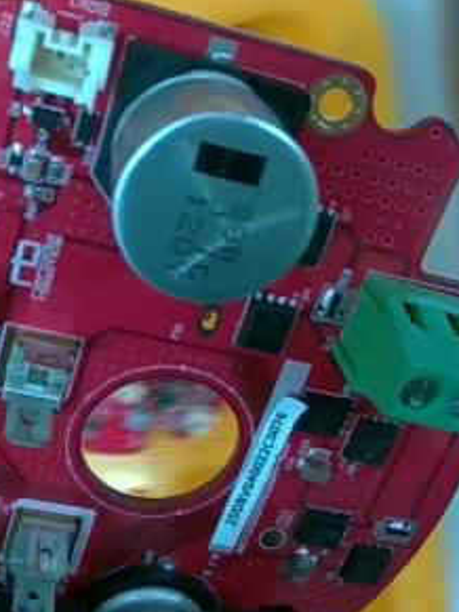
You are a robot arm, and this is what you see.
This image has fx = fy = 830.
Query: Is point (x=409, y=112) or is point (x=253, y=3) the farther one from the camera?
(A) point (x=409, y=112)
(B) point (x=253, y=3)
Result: (A)
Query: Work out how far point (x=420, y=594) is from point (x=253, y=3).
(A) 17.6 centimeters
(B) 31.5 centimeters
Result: (A)
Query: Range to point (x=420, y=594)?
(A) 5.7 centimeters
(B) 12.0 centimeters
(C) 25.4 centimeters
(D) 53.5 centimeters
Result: (C)
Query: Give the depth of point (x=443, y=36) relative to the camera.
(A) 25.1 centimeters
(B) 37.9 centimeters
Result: (A)
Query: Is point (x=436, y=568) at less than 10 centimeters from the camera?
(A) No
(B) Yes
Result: (A)
